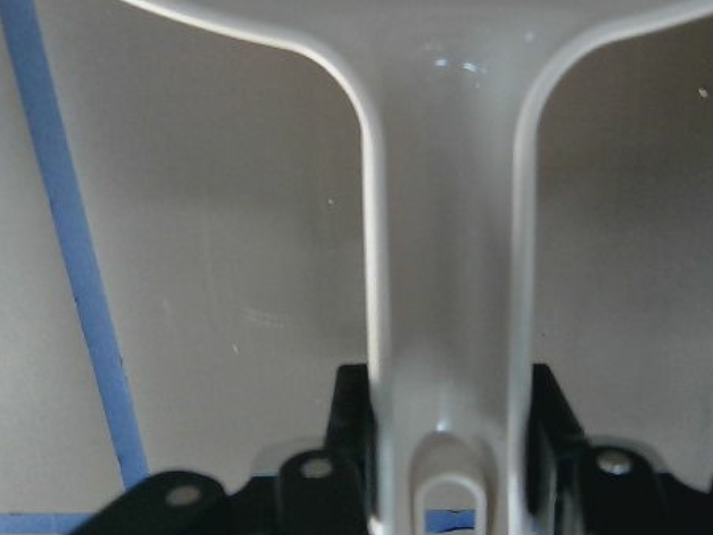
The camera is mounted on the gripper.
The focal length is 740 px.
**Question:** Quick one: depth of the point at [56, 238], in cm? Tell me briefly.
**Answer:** The depth is 22.0 centimeters.

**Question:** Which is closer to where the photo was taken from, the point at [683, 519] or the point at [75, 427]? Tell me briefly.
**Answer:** The point at [683, 519] is in front.

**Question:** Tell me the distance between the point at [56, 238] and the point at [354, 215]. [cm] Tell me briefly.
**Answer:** Looks like 8.8 centimeters.

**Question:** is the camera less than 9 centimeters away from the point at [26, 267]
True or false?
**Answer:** false

